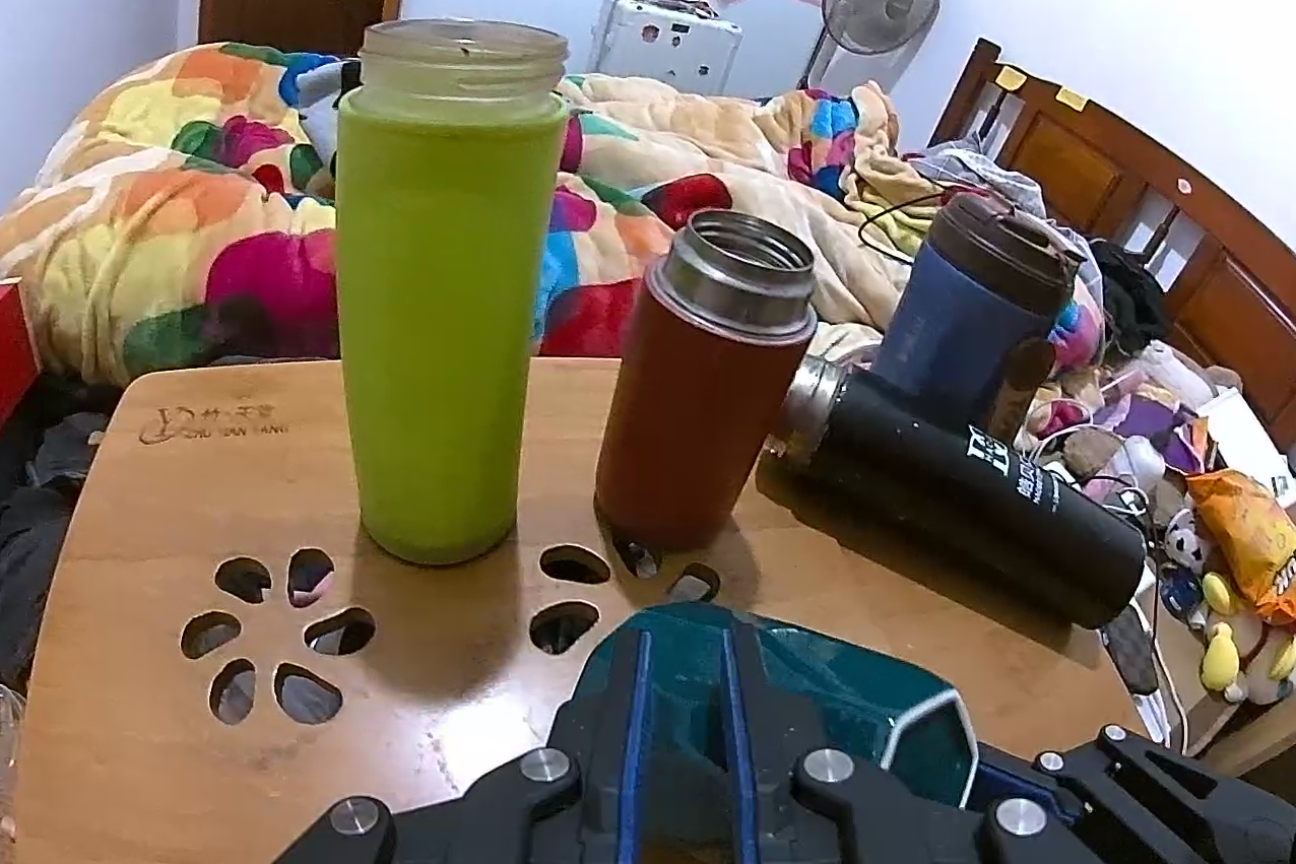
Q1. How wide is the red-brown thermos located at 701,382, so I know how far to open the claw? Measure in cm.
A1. That'd be about 5.8 cm.

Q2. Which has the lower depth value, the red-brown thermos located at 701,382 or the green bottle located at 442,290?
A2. That's the green bottle.

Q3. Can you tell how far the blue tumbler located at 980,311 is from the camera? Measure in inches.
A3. Approximately 10.4 in.

